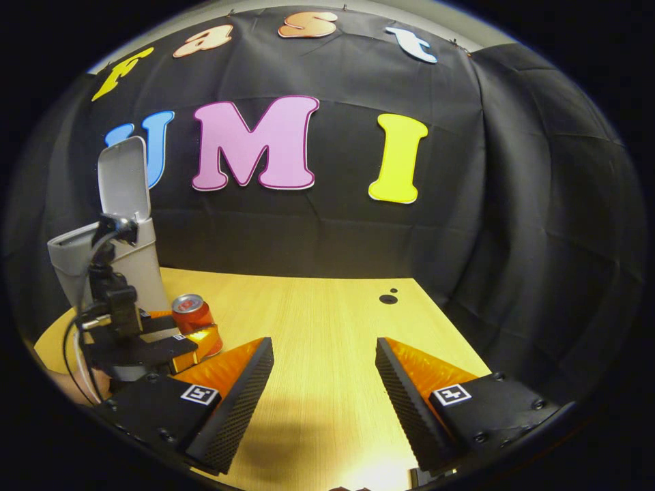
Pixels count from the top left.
Operator: Tell me the distance between the spot at 334,194 and the spot at 300,411. (Unit: mm)
Robot: My estimate is 548 mm.
Operator: What distance is the spot at 338,308 from the camera at? (Unit: mm)
Robot: Somewhere near 512 mm.
Operator: Is a wooden table visible? (yes/no)
Robot: yes
